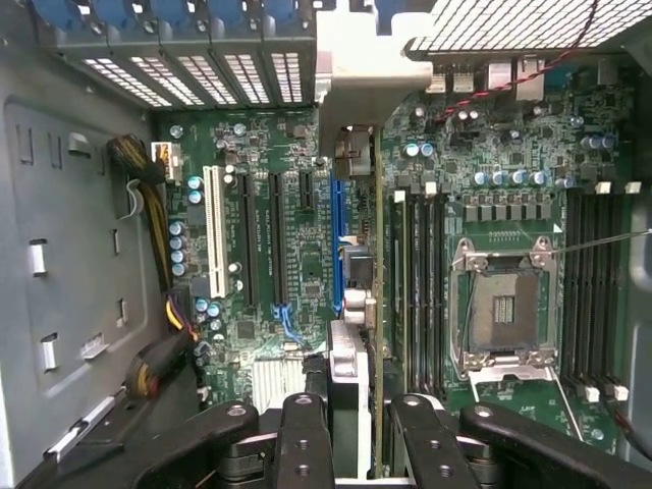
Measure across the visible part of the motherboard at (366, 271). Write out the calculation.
Physical span ≈ 31.6 cm
Edge pixels: (176, 281), (627, 259)
Span in the image = √((627 − 176)² + (281 − 259)²) = 452 px
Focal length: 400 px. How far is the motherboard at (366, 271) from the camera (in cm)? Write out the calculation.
Distance = focal length × physical span ÷ span in the image = 400 × 31.6 ÷ 452 = 28.0 cm
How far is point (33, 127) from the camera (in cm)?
15.2
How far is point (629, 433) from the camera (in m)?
0.28
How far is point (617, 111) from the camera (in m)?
0.27
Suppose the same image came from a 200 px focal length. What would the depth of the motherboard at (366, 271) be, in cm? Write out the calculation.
Distance = focal length × physical span ÷ span in the image = 200 × 31.6 ÷ 452 = 14.0 cm
